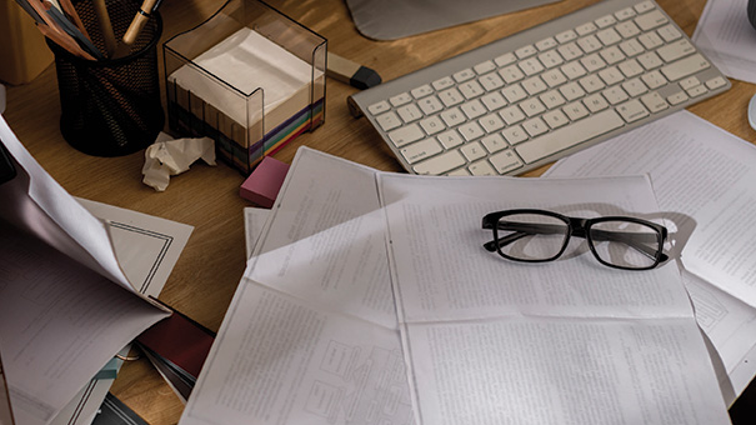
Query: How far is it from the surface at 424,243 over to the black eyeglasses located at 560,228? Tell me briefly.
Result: ~101 millimetres
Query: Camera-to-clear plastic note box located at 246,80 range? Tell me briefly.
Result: 872 millimetres or so.
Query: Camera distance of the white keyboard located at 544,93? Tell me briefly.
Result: Looks like 940 millimetres.
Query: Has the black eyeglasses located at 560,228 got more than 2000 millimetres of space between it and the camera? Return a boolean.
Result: false
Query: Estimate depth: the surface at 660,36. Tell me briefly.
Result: About 988 millimetres.
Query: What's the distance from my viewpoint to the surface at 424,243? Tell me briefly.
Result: Estimated at 827 millimetres.
